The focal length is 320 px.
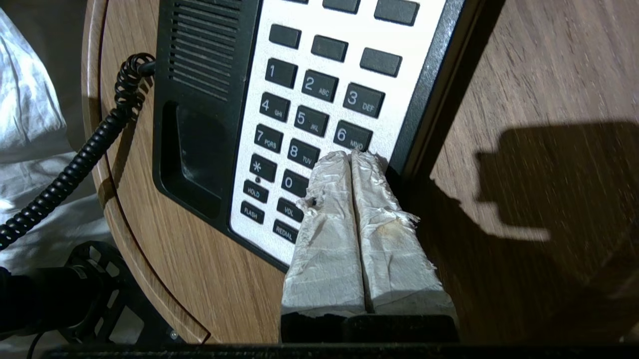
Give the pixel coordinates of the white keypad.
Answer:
(300, 119)

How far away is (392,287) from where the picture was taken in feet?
0.241

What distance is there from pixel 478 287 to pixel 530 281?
0.022 metres

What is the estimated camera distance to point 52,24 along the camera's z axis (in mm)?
383

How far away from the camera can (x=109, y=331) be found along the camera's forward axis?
1.491ft

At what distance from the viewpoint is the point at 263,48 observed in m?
0.144

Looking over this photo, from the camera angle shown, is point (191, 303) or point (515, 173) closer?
point (515, 173)

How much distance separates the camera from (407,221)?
0.090 meters

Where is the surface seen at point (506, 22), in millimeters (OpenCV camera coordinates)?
(77, -66, 132)

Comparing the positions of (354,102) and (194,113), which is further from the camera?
(194,113)

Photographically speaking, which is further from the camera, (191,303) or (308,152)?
(191,303)

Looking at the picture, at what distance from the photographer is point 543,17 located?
126 mm

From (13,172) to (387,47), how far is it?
0.525 m

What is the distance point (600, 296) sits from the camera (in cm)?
12.6

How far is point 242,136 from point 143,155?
0.148 m

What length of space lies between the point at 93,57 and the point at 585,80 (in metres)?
0.340

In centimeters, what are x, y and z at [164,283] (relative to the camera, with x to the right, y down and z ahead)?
(-13.1, 8.5, 26.6)

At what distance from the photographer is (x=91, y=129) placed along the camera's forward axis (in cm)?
28.4
